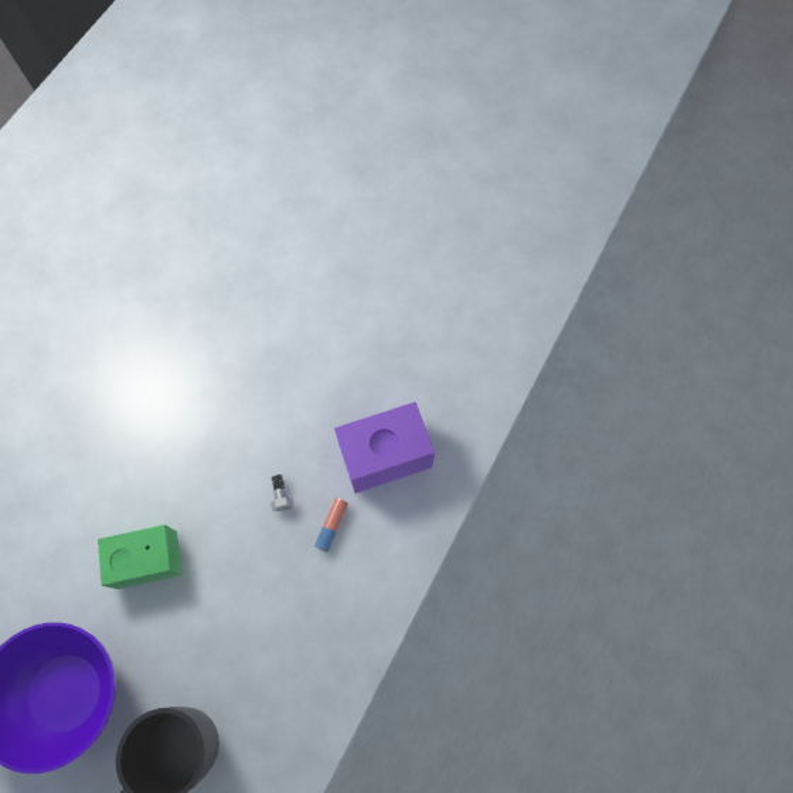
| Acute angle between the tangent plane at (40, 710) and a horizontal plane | 3 deg |
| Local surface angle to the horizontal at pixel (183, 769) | 0 deg |
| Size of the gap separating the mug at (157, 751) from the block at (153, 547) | 11 centimeters |
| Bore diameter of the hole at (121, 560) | 2 centimeters |
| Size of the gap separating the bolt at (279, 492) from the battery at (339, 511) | 3 centimeters |
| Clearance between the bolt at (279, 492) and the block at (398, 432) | 6 centimeters |
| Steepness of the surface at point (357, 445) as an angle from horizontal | 0 deg |
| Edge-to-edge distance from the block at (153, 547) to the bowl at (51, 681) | 4 centimeters |
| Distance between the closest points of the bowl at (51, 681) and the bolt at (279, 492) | 18 centimeters |
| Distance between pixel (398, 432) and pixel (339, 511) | 10 centimeters |
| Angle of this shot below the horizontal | 70 deg |
